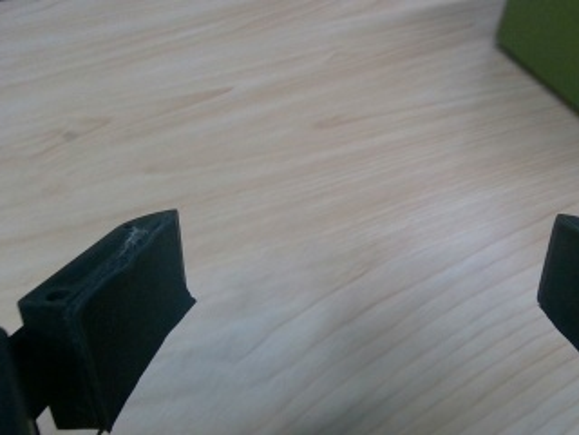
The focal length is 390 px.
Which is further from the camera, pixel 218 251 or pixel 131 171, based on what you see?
pixel 131 171

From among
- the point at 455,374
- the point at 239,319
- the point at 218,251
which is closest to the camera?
the point at 455,374

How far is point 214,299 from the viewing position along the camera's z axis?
16.1 centimetres

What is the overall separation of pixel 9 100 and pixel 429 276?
271mm

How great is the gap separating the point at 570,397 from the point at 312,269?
10.2cm

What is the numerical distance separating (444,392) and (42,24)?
1.215 ft

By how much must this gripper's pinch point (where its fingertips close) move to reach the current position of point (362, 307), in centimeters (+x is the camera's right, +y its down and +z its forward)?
(0.9, 2.7, 3.9)

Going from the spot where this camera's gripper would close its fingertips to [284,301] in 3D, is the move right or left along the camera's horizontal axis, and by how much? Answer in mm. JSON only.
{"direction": "left", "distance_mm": 22}

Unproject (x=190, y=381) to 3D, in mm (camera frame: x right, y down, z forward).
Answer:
(-35, 58, 142)

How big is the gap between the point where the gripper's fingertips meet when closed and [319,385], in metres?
0.057

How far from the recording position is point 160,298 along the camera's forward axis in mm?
85

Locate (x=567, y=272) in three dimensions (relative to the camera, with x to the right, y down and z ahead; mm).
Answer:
(54, 11, 72)

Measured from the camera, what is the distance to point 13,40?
0.307 m

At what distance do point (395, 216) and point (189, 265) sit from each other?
0.093 metres

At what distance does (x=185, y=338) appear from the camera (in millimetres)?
152

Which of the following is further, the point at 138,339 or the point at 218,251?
the point at 218,251

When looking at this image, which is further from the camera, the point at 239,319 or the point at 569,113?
the point at 569,113

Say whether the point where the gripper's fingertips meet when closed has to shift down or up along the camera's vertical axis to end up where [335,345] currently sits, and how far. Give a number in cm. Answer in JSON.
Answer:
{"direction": "down", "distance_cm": 3.9}

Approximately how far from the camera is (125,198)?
200 mm

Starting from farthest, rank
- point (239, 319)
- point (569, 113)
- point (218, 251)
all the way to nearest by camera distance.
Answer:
1. point (569, 113)
2. point (218, 251)
3. point (239, 319)

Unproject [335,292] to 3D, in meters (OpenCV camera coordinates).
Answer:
(0.019, 0.030, 0.156)

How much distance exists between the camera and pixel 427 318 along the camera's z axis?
14.5cm

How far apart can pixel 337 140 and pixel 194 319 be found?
114 millimetres

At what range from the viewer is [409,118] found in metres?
0.212

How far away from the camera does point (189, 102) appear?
0.241 m

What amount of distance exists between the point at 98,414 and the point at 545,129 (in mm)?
225

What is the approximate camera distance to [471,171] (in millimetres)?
184
